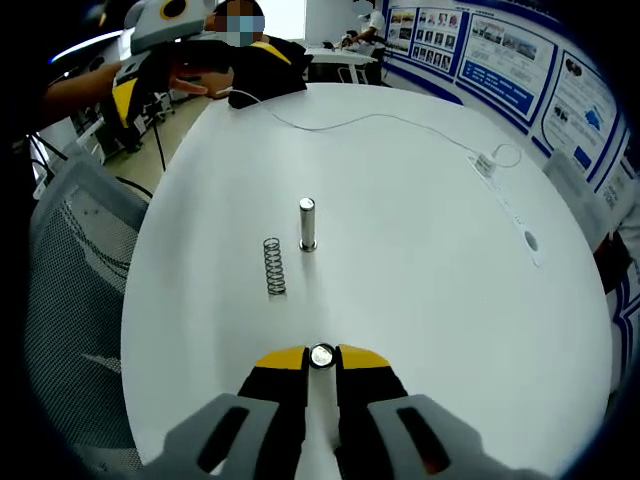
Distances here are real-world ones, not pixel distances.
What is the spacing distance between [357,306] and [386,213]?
0.12 m

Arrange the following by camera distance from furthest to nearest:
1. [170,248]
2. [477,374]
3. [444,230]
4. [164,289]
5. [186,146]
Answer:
[186,146] > [444,230] > [170,248] > [164,289] > [477,374]

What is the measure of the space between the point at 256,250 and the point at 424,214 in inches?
7.74

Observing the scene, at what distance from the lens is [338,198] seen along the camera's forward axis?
240mm

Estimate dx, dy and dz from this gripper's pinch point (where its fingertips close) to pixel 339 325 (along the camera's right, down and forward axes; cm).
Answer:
(0.9, 0.2, 3.9)

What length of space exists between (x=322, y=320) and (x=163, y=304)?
15.8cm

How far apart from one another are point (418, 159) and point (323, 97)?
0.33m

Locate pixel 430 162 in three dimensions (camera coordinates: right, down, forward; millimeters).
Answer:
(180, -144, 303)

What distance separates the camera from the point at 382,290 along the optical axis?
18.2 cm

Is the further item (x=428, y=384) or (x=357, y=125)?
(x=357, y=125)

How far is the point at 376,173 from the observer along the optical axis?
0.890 ft

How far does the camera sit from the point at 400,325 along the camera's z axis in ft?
0.54

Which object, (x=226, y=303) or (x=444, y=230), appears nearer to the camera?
(x=226, y=303)

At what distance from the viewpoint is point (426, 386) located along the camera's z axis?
134mm

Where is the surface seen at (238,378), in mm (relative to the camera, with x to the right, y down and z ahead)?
(-67, 103, 134)

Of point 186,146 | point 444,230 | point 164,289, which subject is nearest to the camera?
point 164,289

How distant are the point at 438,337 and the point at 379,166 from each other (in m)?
0.23

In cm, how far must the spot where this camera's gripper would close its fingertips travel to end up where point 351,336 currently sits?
4.0

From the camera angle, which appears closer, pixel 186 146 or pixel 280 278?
pixel 280 278

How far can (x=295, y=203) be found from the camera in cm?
23.4

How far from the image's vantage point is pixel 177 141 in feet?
6.13

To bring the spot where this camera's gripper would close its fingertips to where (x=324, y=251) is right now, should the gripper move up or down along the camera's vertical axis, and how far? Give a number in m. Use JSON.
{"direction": "up", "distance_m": 0.058}

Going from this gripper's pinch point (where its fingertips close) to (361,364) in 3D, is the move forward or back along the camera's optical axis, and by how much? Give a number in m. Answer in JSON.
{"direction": "back", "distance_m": 0.043}

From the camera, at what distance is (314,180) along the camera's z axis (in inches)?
10.08

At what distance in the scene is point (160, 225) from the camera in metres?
0.21

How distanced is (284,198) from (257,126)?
8.77 inches

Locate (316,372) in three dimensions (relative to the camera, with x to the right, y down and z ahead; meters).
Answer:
(-0.005, 0.096, 0.142)
